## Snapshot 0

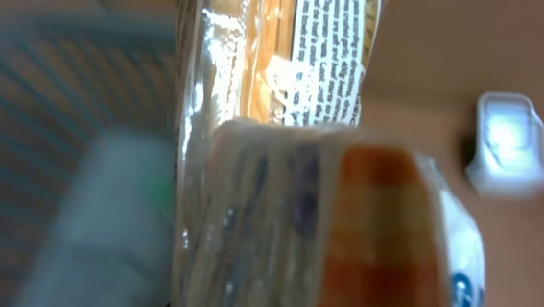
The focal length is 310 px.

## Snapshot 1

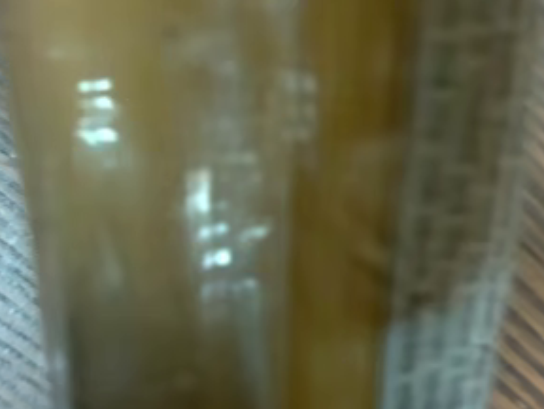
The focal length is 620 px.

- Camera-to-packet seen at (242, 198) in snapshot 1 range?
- The packet seen at (242, 198) in snapshot 1 sits about 3.6 inches away.
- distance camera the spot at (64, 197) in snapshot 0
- About 19.4 inches.
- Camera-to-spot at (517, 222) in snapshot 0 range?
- Around 19.6 inches.
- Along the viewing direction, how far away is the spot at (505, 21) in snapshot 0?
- Approximately 17.4 inches.
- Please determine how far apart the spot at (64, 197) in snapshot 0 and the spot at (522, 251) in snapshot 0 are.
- Around 28.4 inches.
